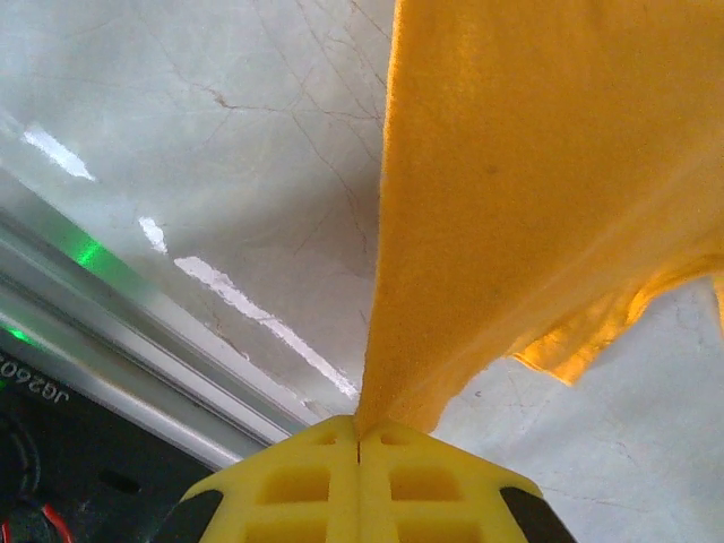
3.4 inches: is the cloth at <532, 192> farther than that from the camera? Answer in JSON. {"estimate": true}
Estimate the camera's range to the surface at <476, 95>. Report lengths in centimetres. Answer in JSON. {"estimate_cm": 13.2}
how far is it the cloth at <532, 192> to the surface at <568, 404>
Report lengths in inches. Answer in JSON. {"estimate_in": 4.7}
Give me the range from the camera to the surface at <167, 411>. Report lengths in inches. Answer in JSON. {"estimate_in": 6.4}
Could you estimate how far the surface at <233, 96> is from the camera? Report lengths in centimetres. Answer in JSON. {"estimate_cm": 12.2}
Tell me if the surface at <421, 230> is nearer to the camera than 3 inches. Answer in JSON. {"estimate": false}
